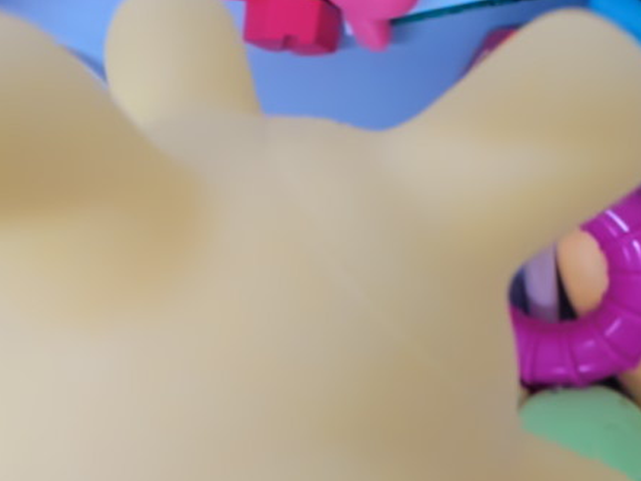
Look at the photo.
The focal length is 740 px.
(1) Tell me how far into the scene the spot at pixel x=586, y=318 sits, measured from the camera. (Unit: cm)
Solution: ~29.6cm
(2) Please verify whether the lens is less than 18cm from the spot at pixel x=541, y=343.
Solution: No
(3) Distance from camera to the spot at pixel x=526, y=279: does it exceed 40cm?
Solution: No
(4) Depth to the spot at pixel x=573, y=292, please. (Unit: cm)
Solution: ~31.5cm
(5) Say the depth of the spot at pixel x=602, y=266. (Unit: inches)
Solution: ~11.8in
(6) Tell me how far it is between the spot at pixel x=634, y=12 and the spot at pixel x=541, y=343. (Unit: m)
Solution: ~0.133m
